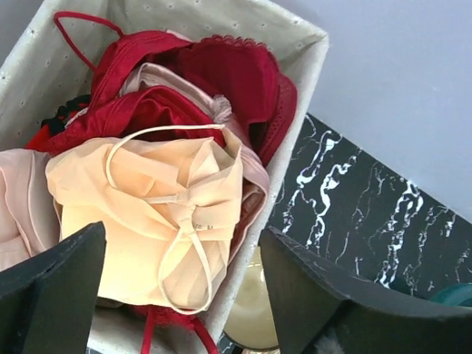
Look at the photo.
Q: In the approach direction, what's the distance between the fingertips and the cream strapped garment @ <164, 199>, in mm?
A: Approximately 87 millimetres.
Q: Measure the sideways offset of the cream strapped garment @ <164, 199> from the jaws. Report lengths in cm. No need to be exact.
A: It comes to 2 centimetres to the left.
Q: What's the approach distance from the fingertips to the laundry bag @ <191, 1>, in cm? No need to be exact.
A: Approximately 32 centimetres.
